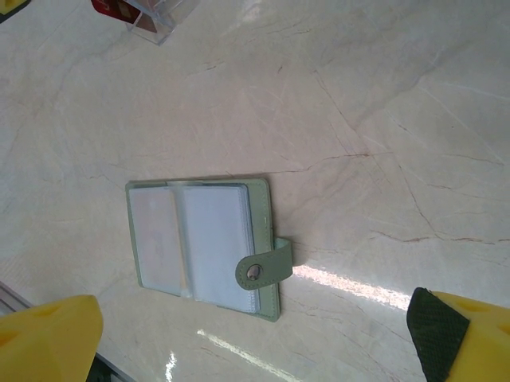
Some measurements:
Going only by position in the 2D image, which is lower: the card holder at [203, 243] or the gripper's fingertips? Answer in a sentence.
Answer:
In the 2D image, the gripper's fingertips appear lower than the card holder at [203, 243].
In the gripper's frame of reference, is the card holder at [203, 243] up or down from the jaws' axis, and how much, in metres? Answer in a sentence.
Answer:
In the gripper's frame, the vertical correction needed to align with the card holder at [203, 243] is 0.075 m down.
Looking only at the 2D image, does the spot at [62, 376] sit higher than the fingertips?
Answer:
No.
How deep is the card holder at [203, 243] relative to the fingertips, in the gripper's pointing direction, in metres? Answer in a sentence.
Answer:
The approach depth from the fingertips to the card holder at [203, 243] is about 0.139 m.
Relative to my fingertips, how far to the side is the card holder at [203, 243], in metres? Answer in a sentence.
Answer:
The horizontal offset in the image from the tool tip to the card holder at [203, 243] is 0.040 m left.
